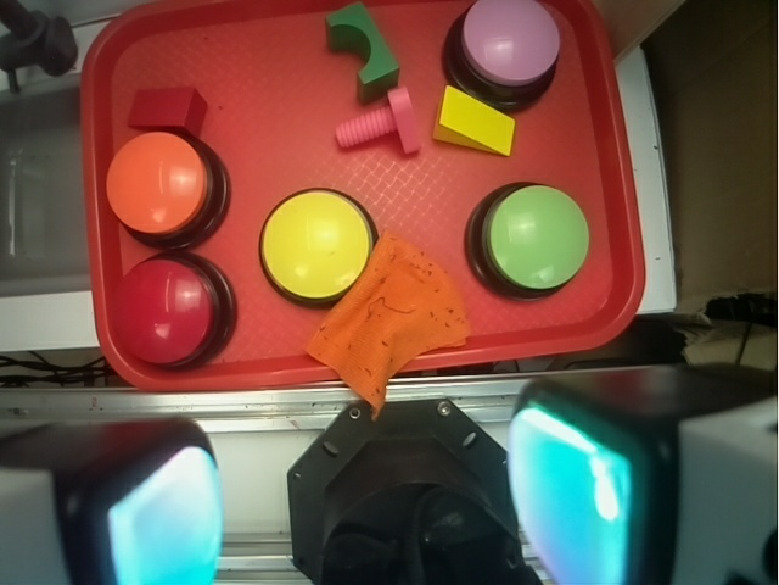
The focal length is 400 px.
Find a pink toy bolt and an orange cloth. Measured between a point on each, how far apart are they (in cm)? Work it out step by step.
Pink toy bolt: at (379, 124), depth: about 28.6 cm
Orange cloth: at (390, 321), depth: about 26.6 cm
Offset across the image: about 14.0 cm
Depth offset = 28.6 - 26.6 = 2.0 cm
Distance = sqrt(offset across the image^2 + depth offset^2) = sqrt(14.0^2 + 2.0^2) = 14.1 cm
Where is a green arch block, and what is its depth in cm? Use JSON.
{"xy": [363, 50], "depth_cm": 29.9}
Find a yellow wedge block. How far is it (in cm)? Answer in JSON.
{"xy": [471, 124], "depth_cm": 28.9}
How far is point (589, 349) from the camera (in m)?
0.298
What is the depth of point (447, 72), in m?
0.300
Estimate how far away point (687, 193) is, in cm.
30.5
